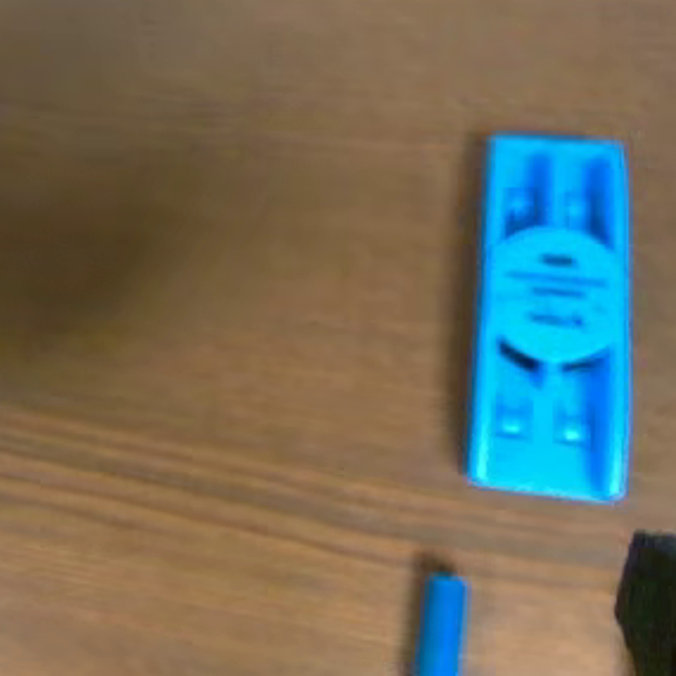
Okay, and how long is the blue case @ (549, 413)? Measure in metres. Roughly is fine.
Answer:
0.15
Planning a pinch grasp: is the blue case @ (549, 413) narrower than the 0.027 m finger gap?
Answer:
No.
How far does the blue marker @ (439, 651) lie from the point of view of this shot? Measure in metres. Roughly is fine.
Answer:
0.26
